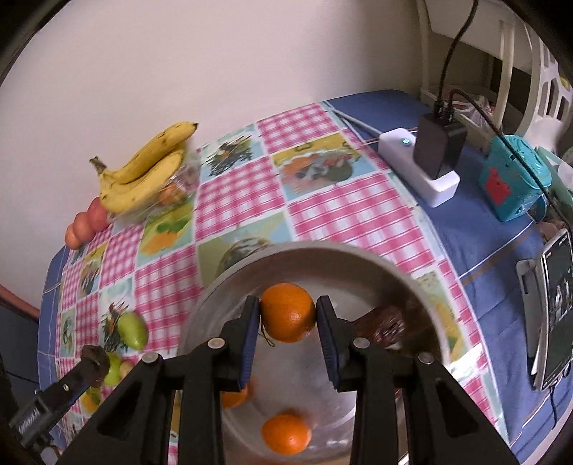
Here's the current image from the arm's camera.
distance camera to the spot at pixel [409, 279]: 155 mm
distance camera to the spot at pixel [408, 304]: 155 mm
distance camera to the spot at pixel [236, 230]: 255 mm
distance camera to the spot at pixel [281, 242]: 235 mm
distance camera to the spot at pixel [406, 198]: 212 mm
